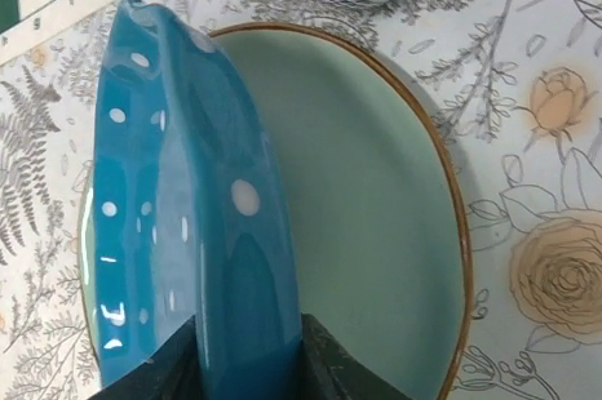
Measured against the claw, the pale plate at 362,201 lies right.
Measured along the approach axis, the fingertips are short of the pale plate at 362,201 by 0.069 metres.
